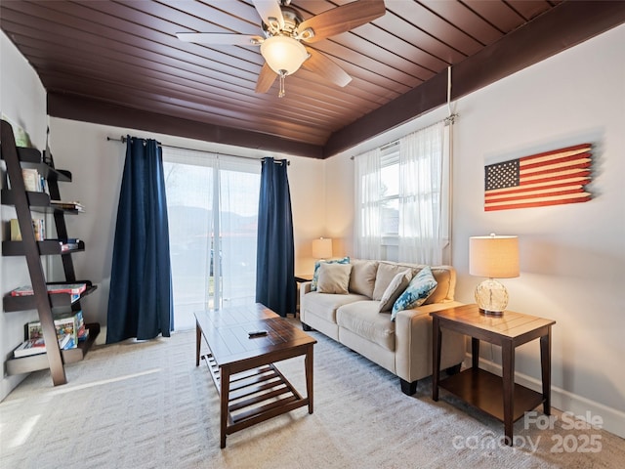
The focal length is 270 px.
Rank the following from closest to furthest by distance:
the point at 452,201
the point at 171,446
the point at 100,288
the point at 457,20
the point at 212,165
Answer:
the point at 171,446 < the point at 457,20 < the point at 452,201 < the point at 100,288 < the point at 212,165

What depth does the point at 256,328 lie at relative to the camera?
6.93 ft

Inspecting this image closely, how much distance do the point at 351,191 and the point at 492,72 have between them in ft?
6.94

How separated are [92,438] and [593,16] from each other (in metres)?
4.04

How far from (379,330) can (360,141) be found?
8.27ft

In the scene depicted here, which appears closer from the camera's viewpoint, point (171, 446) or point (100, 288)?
point (171, 446)

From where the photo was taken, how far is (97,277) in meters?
3.07

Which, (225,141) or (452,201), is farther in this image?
(225,141)

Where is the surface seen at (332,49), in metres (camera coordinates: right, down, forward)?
(0.16, -1.51, 2.23)

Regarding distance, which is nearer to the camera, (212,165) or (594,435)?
(594,435)

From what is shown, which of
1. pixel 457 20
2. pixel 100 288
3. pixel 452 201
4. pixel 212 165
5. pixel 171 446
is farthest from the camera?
pixel 212 165

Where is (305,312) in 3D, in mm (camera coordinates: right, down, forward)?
(-89, 945, 3334)

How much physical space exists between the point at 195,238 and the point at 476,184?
3198 millimetres

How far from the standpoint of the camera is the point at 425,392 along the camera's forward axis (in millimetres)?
2123

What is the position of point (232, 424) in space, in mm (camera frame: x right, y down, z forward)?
(-474, 1130, 1630)

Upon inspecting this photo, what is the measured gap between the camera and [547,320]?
183 cm

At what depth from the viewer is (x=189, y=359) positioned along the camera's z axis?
8.79 ft

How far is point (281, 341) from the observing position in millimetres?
1867

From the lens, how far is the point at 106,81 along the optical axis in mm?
2662

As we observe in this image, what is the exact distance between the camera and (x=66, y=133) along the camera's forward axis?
9.71ft

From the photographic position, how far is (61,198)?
9.64 feet

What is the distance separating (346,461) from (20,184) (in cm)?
293

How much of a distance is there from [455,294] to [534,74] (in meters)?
1.88
